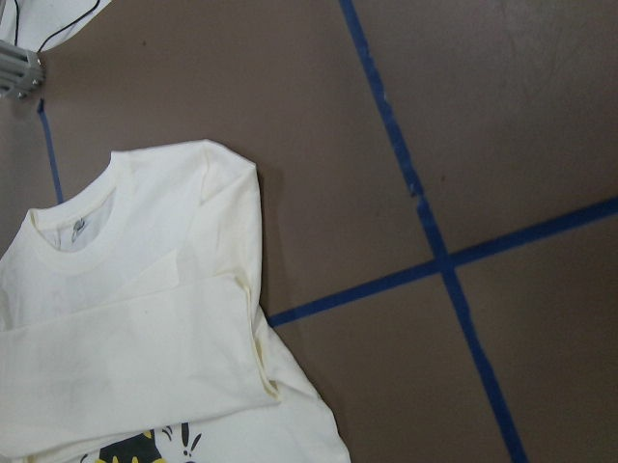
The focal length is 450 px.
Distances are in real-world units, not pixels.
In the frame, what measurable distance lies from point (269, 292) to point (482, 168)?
19.7 centimetres

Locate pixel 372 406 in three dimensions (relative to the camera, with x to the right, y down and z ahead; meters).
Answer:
(0.046, 0.132, 0.334)

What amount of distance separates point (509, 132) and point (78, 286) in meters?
0.47

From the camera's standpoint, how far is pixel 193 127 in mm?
437

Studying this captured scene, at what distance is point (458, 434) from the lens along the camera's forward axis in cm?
30.3

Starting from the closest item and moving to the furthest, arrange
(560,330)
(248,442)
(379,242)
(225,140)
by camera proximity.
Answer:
(560,330) → (379,242) → (248,442) → (225,140)

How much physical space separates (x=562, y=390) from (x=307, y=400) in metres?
0.18

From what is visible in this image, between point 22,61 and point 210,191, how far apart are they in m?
0.32

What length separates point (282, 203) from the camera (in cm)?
38.3

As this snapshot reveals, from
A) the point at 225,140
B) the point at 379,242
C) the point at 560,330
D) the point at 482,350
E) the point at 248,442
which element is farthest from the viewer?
the point at 225,140

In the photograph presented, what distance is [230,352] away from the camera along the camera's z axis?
1.289 ft

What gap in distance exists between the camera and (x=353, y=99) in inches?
13.94

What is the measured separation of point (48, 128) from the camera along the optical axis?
0.55 metres

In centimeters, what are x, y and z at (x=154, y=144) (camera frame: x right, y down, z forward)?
(-16.0, -8.9, 46.1)

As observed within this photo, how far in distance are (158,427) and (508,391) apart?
1.066ft

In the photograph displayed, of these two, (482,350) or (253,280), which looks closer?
(482,350)

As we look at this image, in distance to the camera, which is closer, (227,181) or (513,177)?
(513,177)

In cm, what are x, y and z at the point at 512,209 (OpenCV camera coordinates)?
(13.3, -1.3, 29.5)

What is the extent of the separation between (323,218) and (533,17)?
201mm

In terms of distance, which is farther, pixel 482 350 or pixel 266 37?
pixel 266 37

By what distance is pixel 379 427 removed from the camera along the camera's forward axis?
331 millimetres

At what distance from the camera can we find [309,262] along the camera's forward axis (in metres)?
0.37

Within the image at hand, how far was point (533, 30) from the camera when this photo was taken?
293 millimetres
